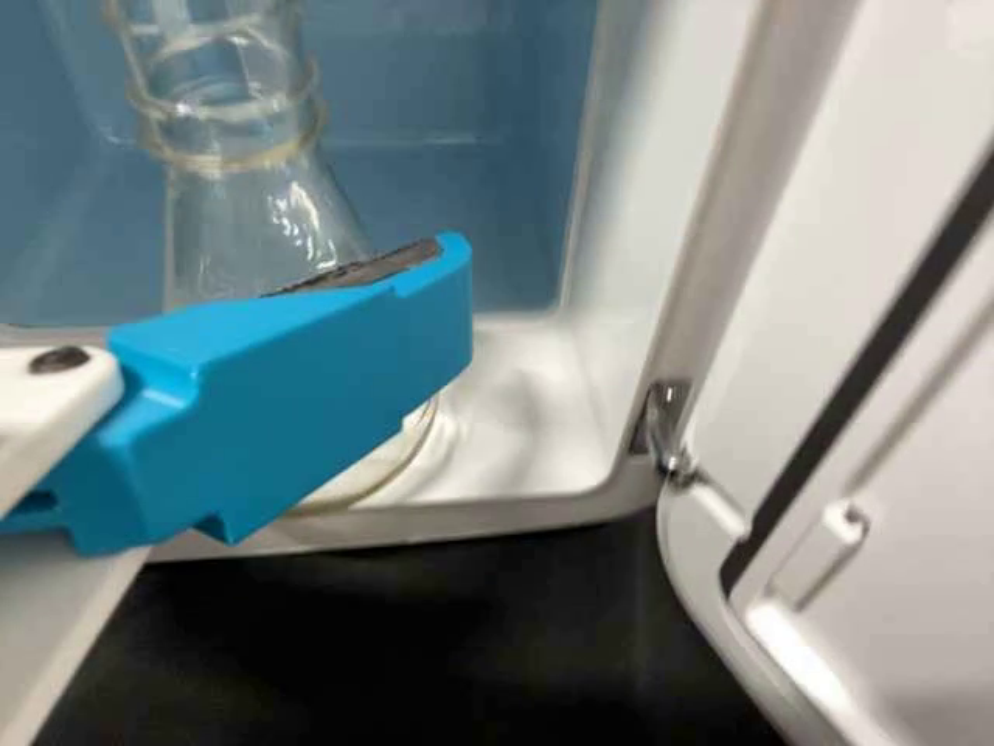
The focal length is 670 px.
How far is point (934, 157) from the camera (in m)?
0.102
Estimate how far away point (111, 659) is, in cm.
20.4
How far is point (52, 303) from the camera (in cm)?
26.2
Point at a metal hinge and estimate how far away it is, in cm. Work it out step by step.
Position in the image: (657, 439)
Opposite edges: (658, 382), (667, 479)
Size in pixels = sqrt((667 - 658)**2 + (479 - 382)**2) = 97 px
True size ~ 2.6 cm
Depth = focal length * true size / size in pixels = 670 * 2.6 / 97 = 18.0 cm
